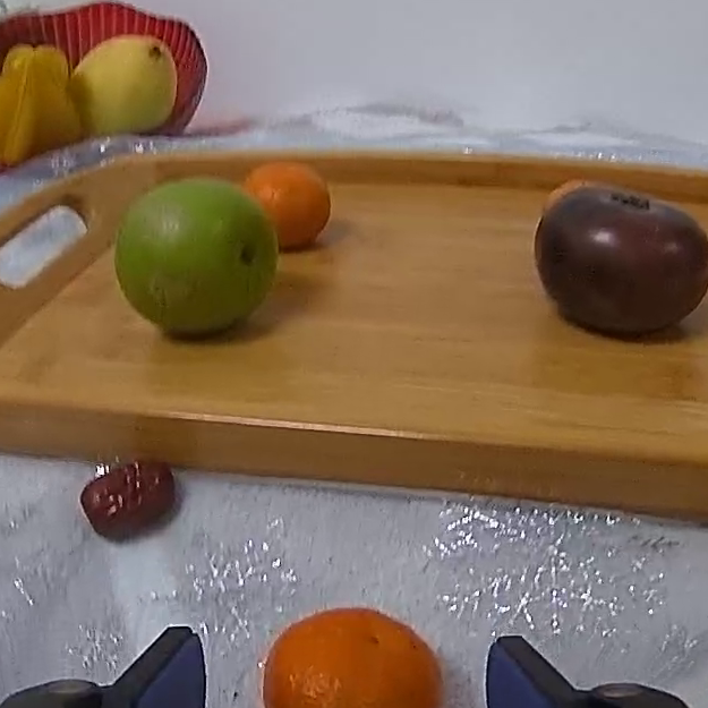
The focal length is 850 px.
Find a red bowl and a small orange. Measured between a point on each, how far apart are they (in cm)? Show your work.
Red bowl: pixel (76, 31), depth: about 63.3 cm
Small orange: pixel (352, 690), depth: about 17.2 cm
Offset in the image plane: about 46.5 cm
Depth offset = 63.3 - 17.2 = 46.1 cm
Total distance = sqrt(offset in the image plane^2 + depth offset^2) = sqrt(46.5^2 + 46.1^2) = 65.5 cm
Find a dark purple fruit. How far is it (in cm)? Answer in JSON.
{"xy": [623, 265], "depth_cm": 27.1}
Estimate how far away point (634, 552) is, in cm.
21.6
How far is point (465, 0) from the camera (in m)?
0.65
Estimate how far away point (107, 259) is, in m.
0.39
